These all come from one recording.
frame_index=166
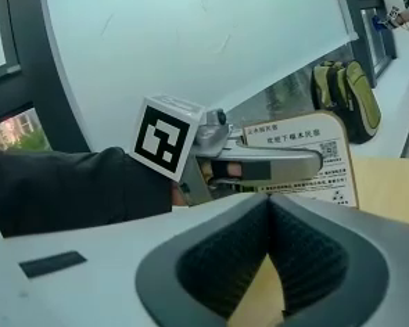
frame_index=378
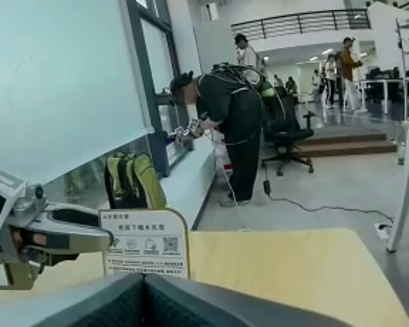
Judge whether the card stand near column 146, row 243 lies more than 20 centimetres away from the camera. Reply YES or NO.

YES

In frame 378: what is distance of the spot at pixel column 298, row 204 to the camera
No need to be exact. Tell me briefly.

186 centimetres, roughly.

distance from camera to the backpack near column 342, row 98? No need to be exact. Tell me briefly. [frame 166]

71 centimetres, roughly.

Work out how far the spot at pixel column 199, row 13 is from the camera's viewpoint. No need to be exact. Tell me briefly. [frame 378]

Around 292 centimetres.

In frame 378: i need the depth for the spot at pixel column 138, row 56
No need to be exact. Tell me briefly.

The camera is 153 centimetres from the spot at pixel column 138, row 56.

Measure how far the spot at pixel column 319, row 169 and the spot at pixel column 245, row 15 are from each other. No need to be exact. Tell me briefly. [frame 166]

75 centimetres or so.

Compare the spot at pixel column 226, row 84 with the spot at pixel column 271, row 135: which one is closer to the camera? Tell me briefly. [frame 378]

the spot at pixel column 226, row 84

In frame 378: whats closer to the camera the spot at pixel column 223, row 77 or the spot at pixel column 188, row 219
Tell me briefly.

The closer one is the spot at pixel column 188, row 219.

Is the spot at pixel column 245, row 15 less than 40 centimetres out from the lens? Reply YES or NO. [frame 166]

NO

